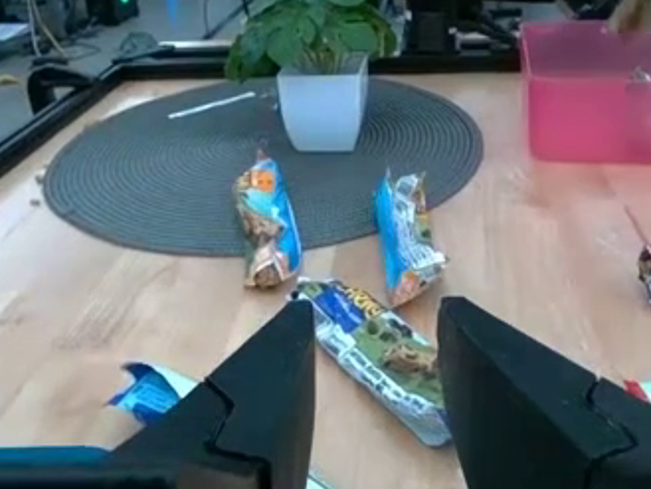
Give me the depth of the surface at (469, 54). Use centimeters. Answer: ~69.2 centimetres
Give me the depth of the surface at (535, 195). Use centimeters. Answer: ~45.8 centimetres
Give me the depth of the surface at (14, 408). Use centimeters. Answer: ~31.1 centimetres
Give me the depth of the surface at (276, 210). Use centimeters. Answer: ~41.5 centimetres
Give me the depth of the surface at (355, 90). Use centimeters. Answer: ~48.9 centimetres
